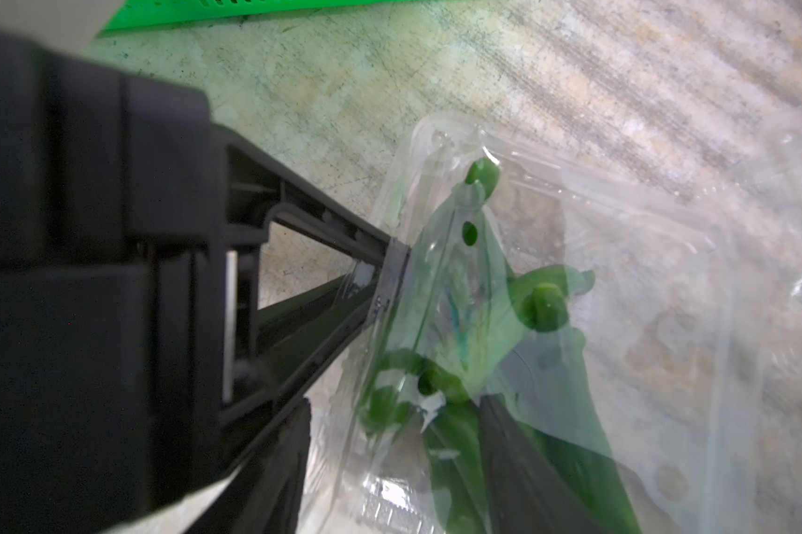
> Quick one: is the container at [658, 418] leftward of the tool tip? True or false?
false
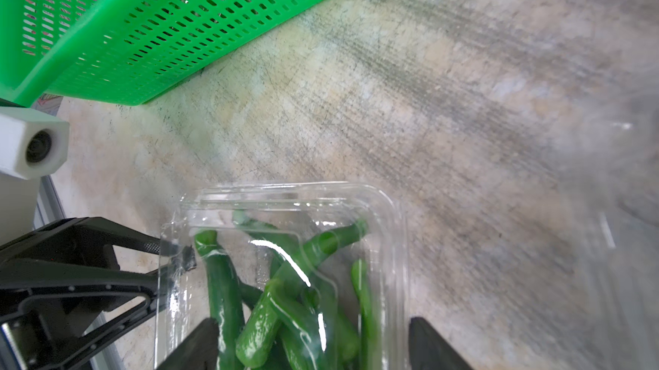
> Quick one: is the green basket at [107, 40] leftward of the tool tip? True or false?
true
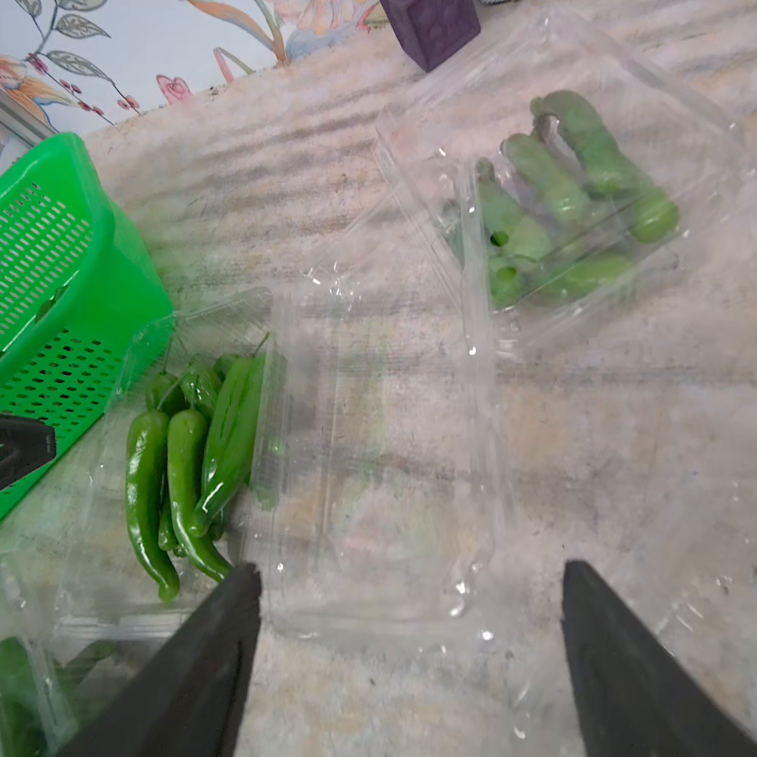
> Quick one: is the container at [608, 175] leftward of the tool tip? True or false?
false
